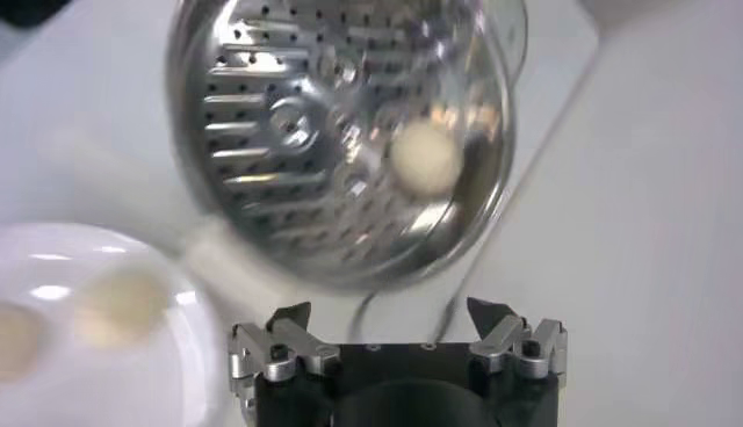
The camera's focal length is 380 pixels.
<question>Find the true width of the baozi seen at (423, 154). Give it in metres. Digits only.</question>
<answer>0.06</answer>
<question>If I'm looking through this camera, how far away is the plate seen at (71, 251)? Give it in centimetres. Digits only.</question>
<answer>39</answer>
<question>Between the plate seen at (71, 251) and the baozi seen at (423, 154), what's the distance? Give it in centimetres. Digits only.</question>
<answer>37</answer>
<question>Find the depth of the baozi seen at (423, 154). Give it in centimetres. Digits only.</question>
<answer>36</answer>
